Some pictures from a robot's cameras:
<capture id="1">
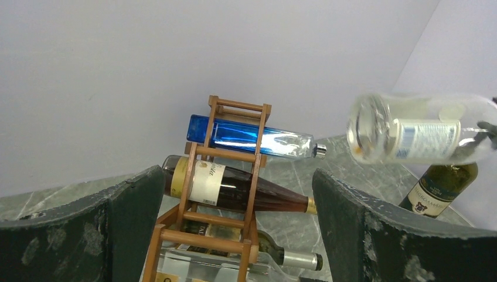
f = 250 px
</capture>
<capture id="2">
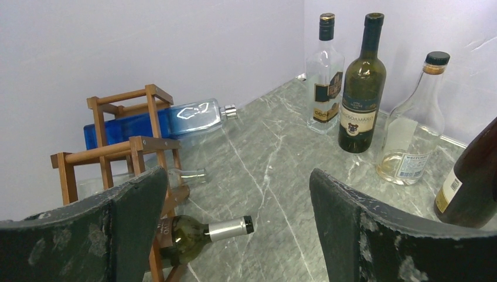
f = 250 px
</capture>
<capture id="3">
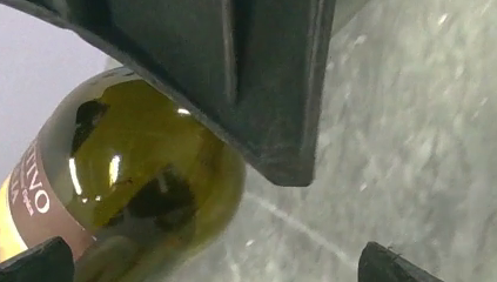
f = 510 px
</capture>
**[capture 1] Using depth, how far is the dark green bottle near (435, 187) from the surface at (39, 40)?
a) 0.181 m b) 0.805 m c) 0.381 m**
b)

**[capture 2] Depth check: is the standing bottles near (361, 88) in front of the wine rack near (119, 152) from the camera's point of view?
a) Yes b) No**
b)

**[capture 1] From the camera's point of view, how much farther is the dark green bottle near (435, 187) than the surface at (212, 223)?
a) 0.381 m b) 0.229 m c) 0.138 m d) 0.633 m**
c)

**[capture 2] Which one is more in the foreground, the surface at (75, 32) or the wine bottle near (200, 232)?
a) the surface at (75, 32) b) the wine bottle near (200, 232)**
b)

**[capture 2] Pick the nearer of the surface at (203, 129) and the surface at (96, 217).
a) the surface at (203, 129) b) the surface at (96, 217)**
b)

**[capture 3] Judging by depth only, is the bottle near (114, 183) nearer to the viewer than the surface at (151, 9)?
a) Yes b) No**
b)

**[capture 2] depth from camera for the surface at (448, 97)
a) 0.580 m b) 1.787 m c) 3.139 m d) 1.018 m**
a)

